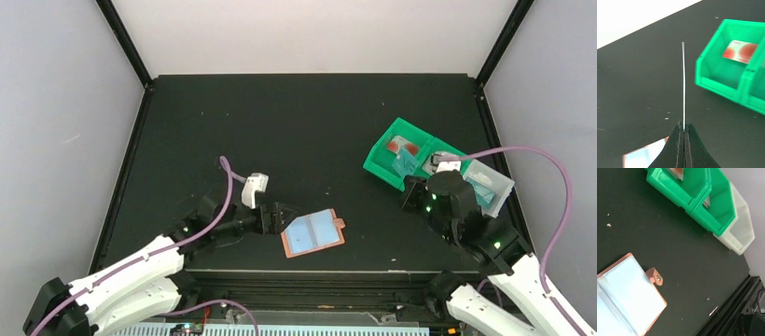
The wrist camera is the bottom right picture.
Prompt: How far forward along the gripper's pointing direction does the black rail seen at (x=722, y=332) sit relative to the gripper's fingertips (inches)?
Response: about 8.3 in

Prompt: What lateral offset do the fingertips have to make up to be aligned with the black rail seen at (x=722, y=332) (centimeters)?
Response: right by 11.4 cm

